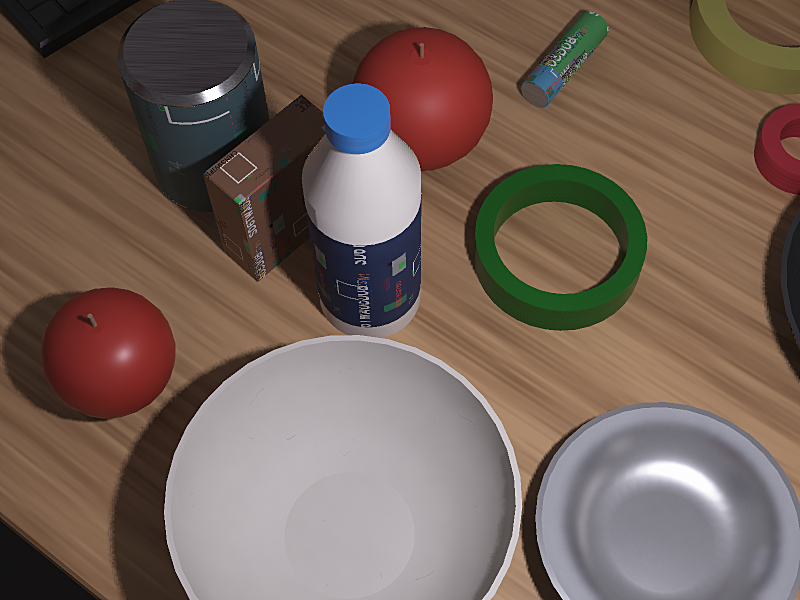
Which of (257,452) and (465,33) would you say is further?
(465,33)

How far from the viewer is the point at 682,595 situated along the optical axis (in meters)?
0.60

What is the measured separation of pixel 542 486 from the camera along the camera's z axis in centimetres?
60.5

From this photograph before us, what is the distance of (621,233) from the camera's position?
2.285 feet

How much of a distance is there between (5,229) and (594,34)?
1.248ft

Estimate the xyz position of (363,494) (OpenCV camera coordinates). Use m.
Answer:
(-0.019, 0.102, 0.631)

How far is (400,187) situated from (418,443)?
0.468ft

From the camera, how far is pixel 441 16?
2.592 ft

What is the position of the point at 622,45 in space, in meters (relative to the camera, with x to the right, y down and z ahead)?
(0.143, -0.164, 0.776)

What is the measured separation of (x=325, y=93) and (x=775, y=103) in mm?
282

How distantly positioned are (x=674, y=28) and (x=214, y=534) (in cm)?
43.9

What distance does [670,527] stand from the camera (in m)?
0.62

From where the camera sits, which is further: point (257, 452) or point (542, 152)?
point (542, 152)

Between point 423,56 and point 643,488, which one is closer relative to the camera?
point 643,488

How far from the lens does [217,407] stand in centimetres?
59.7

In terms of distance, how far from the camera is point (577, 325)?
0.68 metres

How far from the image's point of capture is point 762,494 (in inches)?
24.20
